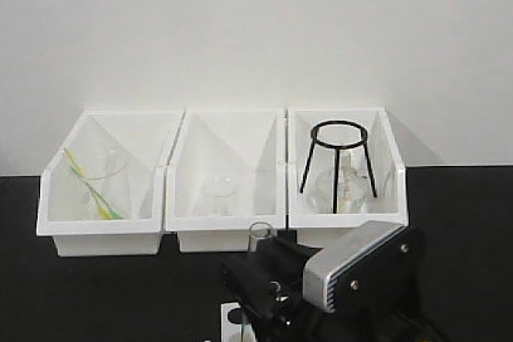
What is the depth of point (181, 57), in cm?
93.9
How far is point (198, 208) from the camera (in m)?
0.918
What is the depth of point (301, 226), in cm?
79.3
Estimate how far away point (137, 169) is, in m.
1.001
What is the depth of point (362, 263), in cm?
33.7
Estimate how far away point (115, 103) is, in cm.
96.5
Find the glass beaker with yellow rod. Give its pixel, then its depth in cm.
(106, 174), 98.9 cm
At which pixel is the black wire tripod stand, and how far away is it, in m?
(362, 142), 0.988 m
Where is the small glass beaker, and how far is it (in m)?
(220, 193), 0.945 m
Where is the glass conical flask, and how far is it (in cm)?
(352, 194), 90.5 cm
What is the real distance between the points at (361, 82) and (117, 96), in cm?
38.0
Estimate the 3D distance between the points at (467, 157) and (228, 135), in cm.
39.5
